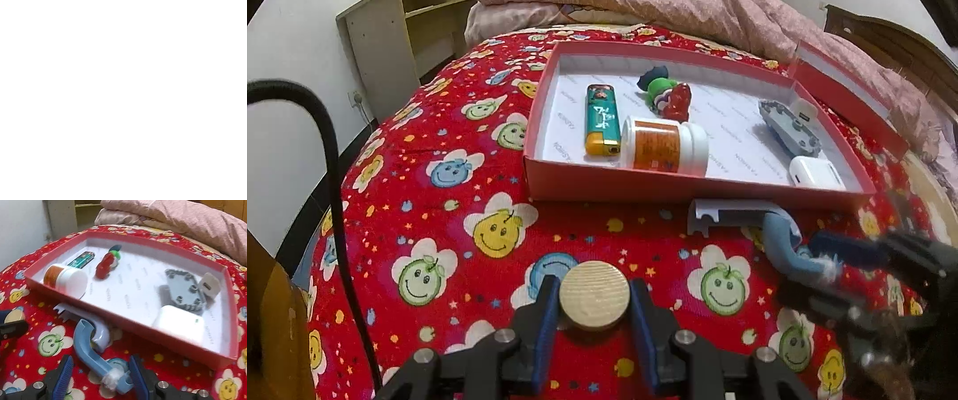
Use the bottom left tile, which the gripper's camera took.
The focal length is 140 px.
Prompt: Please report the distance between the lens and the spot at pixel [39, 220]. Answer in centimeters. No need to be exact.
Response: about 111 cm

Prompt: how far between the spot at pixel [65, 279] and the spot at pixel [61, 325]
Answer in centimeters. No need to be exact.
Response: about 5 cm

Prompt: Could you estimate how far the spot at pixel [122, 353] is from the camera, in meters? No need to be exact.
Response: about 0.13 m

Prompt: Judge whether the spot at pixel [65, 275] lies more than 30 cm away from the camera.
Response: no

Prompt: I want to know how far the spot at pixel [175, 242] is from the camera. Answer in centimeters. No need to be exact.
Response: about 40 cm

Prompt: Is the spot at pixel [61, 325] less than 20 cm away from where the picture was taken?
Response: yes

